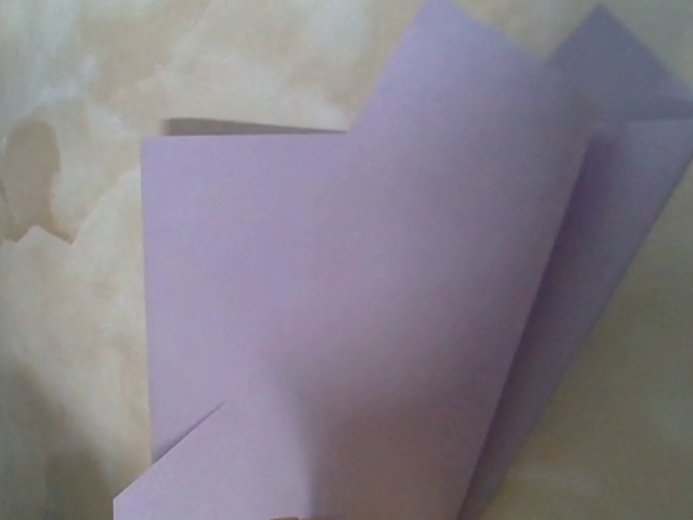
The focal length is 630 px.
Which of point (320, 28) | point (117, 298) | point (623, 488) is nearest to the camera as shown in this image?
point (623, 488)

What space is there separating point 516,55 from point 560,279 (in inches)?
0.93

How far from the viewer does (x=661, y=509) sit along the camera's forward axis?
62 millimetres

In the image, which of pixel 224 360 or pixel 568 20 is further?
pixel 224 360

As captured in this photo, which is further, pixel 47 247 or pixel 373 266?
pixel 47 247

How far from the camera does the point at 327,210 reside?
84 millimetres

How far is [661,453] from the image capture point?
62mm

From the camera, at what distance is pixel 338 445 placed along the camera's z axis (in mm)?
85

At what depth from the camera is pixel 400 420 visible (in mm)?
79

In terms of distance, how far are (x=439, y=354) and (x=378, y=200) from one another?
2.0 centimetres

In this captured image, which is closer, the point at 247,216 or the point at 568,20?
the point at 568,20

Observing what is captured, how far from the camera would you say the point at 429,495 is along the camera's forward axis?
0.077 metres

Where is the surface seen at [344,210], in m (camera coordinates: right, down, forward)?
(0.000, -0.006, 0.082)

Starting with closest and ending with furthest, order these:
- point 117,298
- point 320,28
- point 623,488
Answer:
point 623,488 < point 320,28 < point 117,298

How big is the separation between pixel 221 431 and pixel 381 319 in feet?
0.127

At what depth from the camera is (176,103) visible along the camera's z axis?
0.340 feet

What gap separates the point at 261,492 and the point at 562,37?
7.4cm

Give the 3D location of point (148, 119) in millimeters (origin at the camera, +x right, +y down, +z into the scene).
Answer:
(-34, -24, 109)

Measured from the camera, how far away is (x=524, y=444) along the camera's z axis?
0.071m

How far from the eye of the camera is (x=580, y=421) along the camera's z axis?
0.219 ft

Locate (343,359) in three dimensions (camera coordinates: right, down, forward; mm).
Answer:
(0, 13, 83)

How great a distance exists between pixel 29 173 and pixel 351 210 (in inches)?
3.61

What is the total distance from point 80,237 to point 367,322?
0.242 feet
